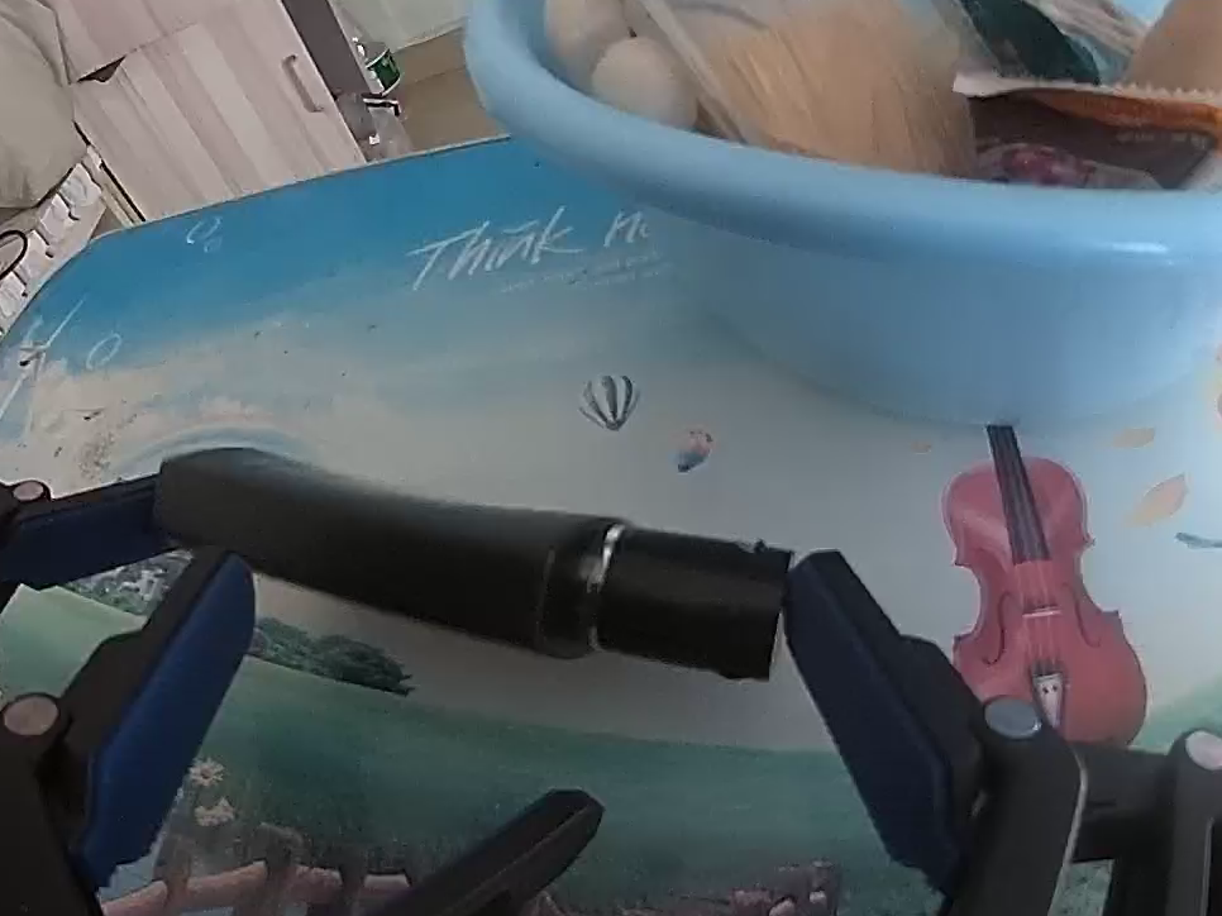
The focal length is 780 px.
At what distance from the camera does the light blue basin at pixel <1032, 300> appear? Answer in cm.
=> 10.5 cm, roughly.
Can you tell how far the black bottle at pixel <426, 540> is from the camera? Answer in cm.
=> 11.7 cm.
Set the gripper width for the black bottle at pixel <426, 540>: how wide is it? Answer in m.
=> roughly 0.020 m
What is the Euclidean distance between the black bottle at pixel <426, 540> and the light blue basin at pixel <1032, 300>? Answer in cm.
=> Best guess: 10.5 cm.
